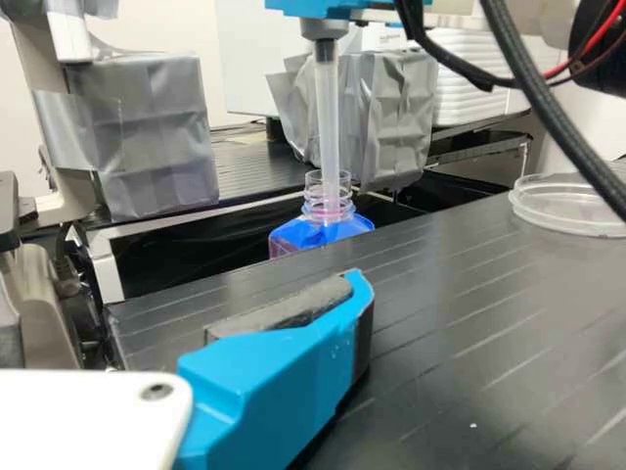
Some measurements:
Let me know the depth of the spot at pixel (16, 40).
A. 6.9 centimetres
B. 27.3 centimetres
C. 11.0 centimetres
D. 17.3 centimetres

B

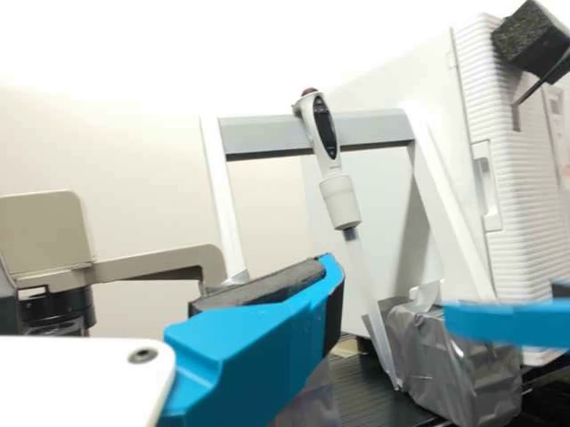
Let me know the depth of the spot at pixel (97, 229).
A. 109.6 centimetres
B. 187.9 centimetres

A

